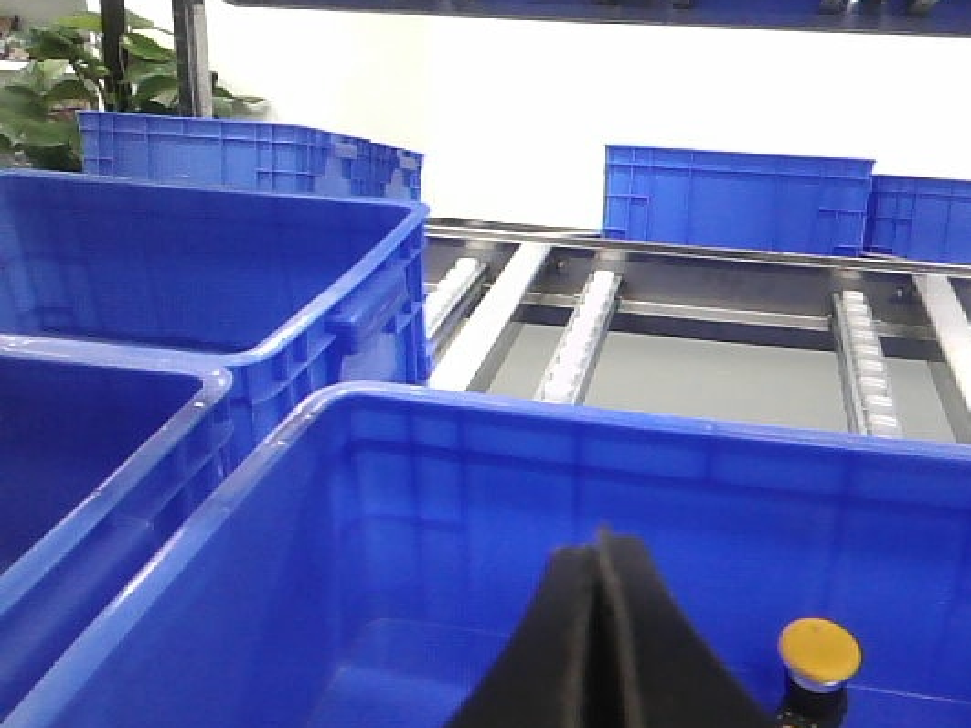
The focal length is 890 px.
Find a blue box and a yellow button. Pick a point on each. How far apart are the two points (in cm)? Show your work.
Blue box: at (112, 443), depth ≈ 52.1 cm
Yellow button: at (818, 650), depth ≈ 42.8 cm
Gap across the image ≈ 39.5 cm
Depth gap = 52.1 - 42.8 = 9.3 cm
Total distance = √(gap across the image² + depth gap²) = √(39.5² + 9.3²) = 40.6 cm
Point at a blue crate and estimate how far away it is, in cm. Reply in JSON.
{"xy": [289, 291], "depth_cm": 82.5}
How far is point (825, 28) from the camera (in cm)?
172.3
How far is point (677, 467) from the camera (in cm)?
45.9
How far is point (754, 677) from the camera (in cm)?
50.3
